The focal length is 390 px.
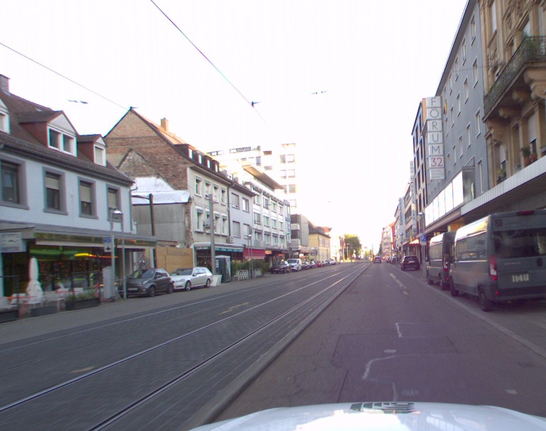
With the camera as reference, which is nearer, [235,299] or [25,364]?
[25,364]

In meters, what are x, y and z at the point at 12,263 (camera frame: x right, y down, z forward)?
(-13.96, 2.90, 26.46)

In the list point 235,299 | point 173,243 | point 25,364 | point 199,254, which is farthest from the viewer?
point 199,254

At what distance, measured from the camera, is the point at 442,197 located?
30.9 m

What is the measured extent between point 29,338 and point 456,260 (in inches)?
466

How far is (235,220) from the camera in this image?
1903 inches

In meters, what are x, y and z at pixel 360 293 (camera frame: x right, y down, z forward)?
(3.66, 3.21, 15.76)

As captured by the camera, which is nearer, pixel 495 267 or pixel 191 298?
pixel 495 267

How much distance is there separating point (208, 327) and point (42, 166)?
1759 centimetres

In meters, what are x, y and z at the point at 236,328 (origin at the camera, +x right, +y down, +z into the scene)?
(-0.71, 2.42, 8.75)

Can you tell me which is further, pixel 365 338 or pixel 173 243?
pixel 173 243

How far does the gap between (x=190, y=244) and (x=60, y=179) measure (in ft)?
47.0

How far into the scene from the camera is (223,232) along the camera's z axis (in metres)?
45.3

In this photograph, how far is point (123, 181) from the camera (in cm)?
2914

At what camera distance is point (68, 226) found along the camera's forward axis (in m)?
24.5

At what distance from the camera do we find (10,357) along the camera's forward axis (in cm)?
773

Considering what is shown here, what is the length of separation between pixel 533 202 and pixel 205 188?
31821mm

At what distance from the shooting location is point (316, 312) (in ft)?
33.1

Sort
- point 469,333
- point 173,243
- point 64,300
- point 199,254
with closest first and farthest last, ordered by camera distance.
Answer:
point 469,333
point 64,300
point 173,243
point 199,254

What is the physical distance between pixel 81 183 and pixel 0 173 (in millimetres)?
5117

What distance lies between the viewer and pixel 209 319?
10500 millimetres

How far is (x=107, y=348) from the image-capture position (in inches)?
303

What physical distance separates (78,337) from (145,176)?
3095cm
